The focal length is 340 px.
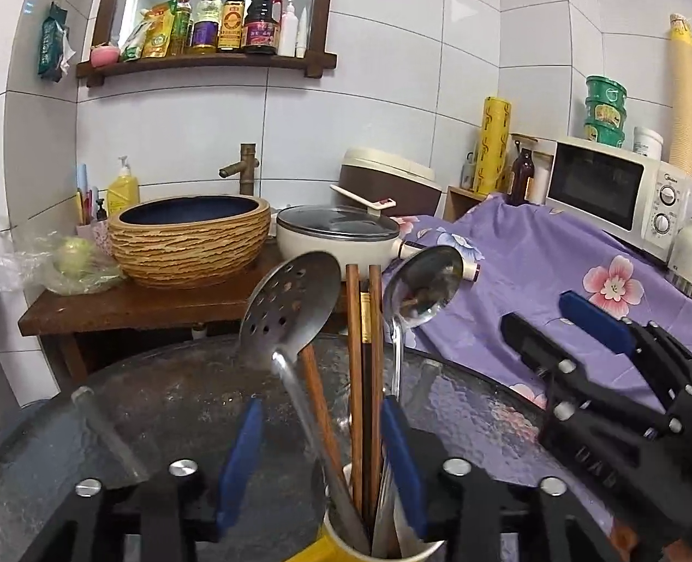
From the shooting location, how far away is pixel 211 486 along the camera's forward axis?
0.07m

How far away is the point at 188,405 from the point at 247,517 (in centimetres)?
17.1

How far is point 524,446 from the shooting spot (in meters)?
0.34

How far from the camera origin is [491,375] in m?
0.64

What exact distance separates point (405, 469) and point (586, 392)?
8.2cm

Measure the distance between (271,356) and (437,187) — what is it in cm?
90.2

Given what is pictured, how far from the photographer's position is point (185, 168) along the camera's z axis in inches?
34.47

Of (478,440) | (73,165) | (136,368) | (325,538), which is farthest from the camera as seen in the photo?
(73,165)

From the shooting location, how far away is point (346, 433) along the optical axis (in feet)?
1.15

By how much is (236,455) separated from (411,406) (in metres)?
0.36

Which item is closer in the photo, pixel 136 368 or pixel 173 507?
pixel 173 507

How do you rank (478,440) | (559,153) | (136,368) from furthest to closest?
(559,153)
(136,368)
(478,440)

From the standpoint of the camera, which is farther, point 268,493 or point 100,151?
point 100,151

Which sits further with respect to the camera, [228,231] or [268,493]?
[228,231]

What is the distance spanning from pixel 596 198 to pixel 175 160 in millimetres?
1204

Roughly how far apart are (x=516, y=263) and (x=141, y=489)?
3.018 ft

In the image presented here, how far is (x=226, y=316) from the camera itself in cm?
60.3

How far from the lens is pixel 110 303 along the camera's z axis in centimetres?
54.3

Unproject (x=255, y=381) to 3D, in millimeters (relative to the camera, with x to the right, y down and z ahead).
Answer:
(-119, 132, 416)

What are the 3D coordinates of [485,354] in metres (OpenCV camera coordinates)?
(0.302, 0.151, 0.663)

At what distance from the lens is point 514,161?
0.93 m

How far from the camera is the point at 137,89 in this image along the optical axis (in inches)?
28.41

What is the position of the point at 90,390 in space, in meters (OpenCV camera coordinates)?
(-0.337, 0.137, 0.330)
